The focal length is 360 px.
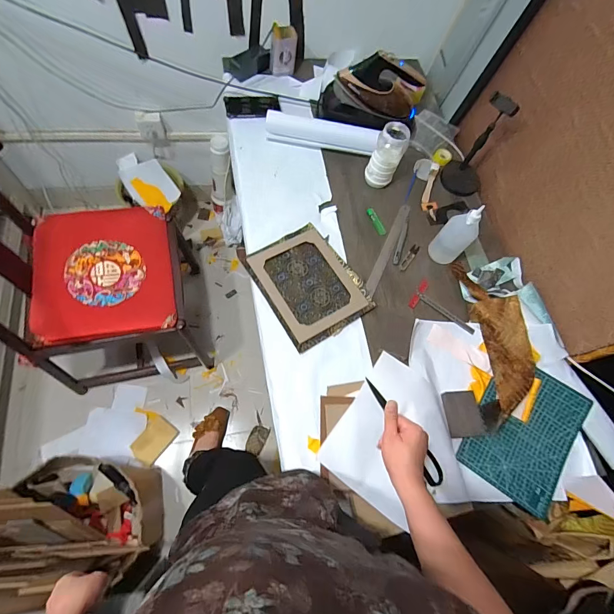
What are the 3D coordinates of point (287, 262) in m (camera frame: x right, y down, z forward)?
(-0.048, -0.112, 0.896)

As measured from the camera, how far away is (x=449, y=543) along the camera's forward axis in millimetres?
449

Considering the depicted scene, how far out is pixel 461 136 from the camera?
116.2 cm

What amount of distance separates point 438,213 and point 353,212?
0.844 ft

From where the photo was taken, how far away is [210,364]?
1460 mm

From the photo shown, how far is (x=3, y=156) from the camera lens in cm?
130.2

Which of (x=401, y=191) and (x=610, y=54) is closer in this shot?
(x=610, y=54)

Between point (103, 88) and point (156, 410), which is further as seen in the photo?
point (156, 410)

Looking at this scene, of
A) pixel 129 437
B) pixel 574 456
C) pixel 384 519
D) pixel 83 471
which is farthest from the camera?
pixel 129 437

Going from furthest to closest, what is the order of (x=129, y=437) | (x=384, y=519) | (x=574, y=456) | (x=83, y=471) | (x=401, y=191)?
(x=129, y=437) > (x=83, y=471) > (x=401, y=191) > (x=574, y=456) > (x=384, y=519)

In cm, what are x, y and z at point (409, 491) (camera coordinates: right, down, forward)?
(14.2, 25.7, 49.6)

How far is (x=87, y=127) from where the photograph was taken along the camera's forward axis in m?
1.302

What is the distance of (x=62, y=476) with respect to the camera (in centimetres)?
116.2

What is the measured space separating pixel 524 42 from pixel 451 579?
1.195 metres

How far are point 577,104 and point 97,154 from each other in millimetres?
1660

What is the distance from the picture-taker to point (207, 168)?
1.619 m

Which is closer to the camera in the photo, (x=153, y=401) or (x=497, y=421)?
(x=497, y=421)

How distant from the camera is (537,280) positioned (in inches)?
36.44

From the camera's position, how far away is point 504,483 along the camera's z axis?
75.7cm

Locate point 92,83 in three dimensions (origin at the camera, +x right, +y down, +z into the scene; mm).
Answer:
(-697, -727, 1158)

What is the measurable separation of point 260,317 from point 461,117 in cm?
93.1

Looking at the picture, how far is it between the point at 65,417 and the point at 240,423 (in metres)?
0.635

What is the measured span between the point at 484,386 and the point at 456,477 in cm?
21.8
